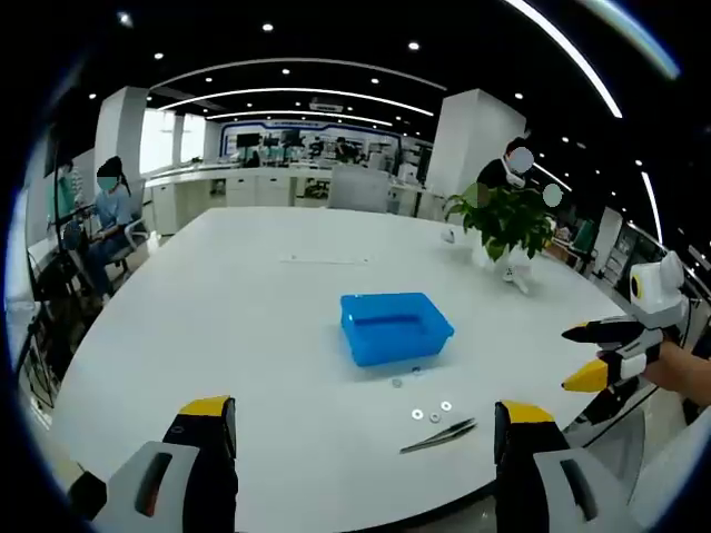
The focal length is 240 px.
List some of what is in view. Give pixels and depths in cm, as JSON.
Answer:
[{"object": "container", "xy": [394, 326], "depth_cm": 41.8}, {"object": "tweezers", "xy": [441, 436], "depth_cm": 23.0}]

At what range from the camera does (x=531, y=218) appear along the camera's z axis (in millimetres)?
585

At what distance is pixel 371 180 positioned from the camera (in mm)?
1678

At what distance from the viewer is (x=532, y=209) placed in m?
0.592

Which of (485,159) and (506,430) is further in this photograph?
(485,159)

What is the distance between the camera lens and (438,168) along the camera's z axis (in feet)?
9.845

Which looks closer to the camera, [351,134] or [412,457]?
[412,457]

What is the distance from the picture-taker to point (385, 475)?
18.3cm

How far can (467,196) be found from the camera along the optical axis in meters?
0.743

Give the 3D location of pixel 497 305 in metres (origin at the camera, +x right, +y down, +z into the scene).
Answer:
(0.380, 0.098, 0.544)

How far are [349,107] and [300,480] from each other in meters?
5.628

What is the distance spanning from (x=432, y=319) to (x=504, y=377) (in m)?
0.177

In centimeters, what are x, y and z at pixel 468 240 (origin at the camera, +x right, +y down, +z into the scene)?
(53.5, -12.9, 102.8)

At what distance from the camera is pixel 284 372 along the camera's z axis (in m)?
0.301

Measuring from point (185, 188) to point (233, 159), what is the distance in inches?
85.42

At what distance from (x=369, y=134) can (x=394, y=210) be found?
7.952ft

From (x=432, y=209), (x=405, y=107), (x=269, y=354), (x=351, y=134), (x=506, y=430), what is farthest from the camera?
(x=351, y=134)

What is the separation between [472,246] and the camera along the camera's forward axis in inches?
38.26
